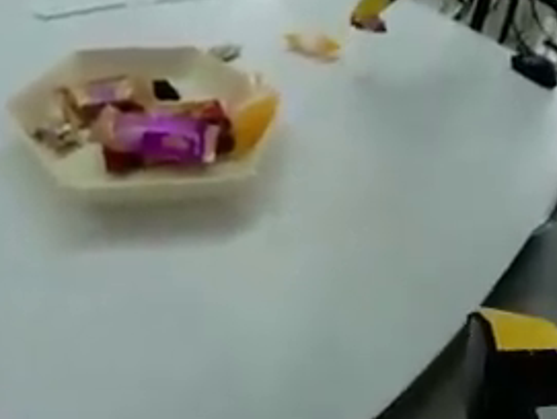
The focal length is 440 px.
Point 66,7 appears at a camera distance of 50.1 cm.
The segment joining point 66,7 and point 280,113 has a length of 36.8 cm.
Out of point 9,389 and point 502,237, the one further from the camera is point 502,237.
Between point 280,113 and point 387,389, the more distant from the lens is point 280,113.
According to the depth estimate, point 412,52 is 56.7 cm from the camera.
